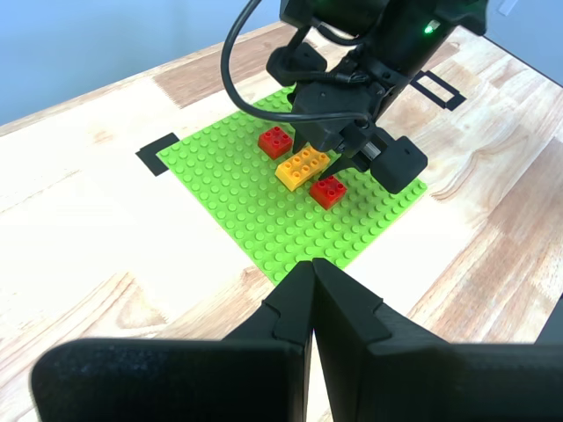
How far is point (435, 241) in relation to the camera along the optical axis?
422 mm

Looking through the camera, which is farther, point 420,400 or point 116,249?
point 116,249

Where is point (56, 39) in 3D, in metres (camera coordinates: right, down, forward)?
(-0.546, -0.421, 0.841)

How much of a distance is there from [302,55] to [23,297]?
0.349m

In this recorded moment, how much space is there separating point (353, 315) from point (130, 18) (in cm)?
111.1

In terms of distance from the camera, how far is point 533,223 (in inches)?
18.25

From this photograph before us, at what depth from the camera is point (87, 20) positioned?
34.01 inches

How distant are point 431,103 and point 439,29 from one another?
13.42 inches

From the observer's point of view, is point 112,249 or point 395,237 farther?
point 395,237

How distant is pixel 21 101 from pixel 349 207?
91.3 centimetres

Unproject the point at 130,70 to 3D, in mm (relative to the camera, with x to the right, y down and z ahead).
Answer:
(-452, -425, 1045)

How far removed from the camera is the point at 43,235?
34.9 cm

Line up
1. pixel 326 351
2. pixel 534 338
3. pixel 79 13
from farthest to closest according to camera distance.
pixel 79 13, pixel 534 338, pixel 326 351

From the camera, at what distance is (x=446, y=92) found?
59.3 centimetres

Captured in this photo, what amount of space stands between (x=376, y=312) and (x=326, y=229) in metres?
0.337

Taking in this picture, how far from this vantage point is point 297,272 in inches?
3.63

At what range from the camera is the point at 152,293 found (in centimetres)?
33.5

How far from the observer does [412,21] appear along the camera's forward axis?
259 mm

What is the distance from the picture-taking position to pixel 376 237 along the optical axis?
41.0 centimetres

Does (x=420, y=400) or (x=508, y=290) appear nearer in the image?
(x=420, y=400)

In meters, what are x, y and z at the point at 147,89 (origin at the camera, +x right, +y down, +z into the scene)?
(-0.184, -0.169, 0.481)

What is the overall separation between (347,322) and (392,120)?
0.516 m

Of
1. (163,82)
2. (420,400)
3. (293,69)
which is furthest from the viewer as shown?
(163,82)
